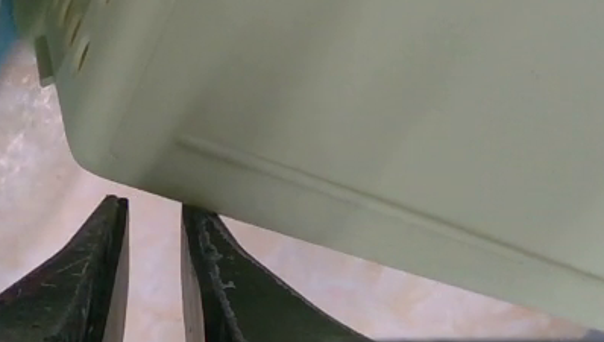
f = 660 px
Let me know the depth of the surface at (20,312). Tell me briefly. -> The surface at (20,312) sits about 3.1 inches away.
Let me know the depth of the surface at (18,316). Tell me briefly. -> The surface at (18,316) sits about 3.0 inches away.
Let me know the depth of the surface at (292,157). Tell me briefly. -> The surface at (292,157) sits about 5.3 inches away.
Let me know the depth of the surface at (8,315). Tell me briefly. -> The surface at (8,315) sits about 3.0 inches away.
